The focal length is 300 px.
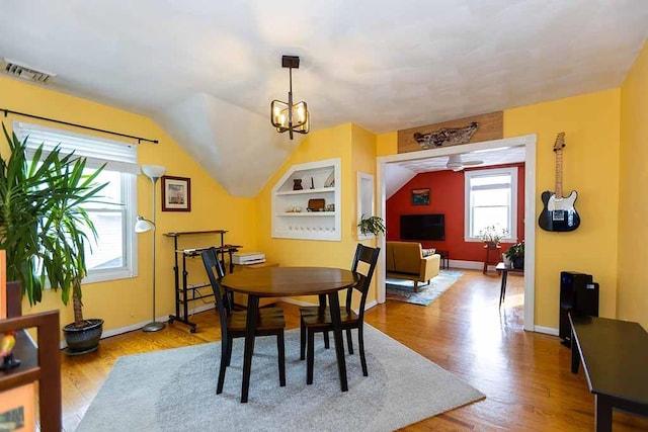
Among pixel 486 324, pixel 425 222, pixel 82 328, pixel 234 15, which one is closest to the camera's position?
pixel 234 15

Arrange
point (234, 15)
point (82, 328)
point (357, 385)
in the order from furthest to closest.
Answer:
point (82, 328) > point (357, 385) > point (234, 15)

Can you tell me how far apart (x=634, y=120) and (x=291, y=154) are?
3.62 metres

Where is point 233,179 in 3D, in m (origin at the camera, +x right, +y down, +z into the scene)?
(-1.27, -0.51, 4.22)

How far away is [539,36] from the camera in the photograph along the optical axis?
2.08 meters

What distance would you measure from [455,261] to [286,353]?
19.6ft

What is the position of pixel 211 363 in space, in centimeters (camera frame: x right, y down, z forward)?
(-95, 124, 253)

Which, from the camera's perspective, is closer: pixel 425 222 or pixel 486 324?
pixel 486 324

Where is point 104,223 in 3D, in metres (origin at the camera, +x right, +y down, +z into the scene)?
(-2.37, 0.08, 3.25)

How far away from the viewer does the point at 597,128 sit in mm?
2965

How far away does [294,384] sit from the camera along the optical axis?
7.26 ft

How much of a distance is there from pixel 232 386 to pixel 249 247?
2745mm

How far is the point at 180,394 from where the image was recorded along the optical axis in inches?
82.7

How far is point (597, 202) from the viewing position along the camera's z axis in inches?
117

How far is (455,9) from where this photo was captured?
1.81 meters

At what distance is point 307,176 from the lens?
15.0 feet

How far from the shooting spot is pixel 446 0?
1.74 meters

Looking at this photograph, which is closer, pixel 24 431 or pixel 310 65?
pixel 24 431

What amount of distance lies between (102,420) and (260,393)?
0.95m

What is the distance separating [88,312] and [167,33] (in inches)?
110

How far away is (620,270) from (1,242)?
17.1 feet

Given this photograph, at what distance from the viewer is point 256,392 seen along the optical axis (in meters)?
2.12

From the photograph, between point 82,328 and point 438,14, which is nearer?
point 438,14
